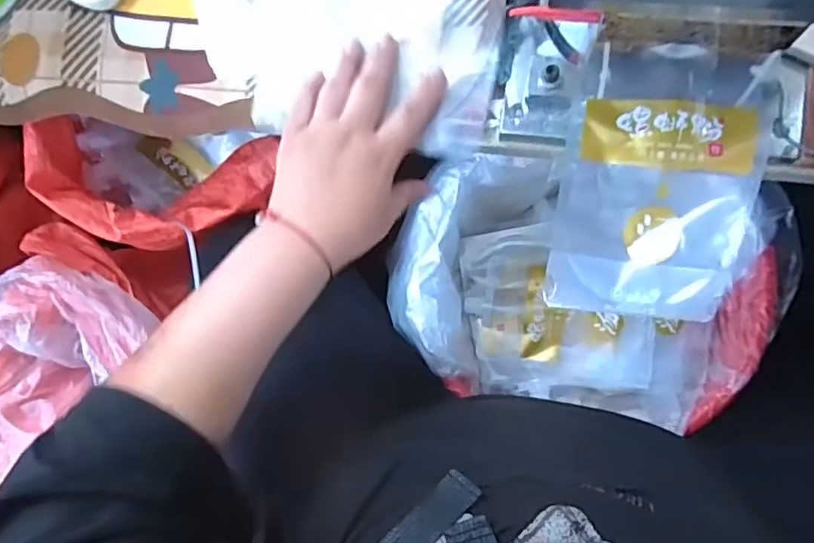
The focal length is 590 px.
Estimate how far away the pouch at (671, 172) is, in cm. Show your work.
Edge pixels: (657, 54), (657, 319)
Physical size: about 16.6 cm
Size in pixels = 319 - 54 = 265 px
Depth = focal length * physical size / size in pixels = 590 * 16.6 / 265 = 37.0 cm
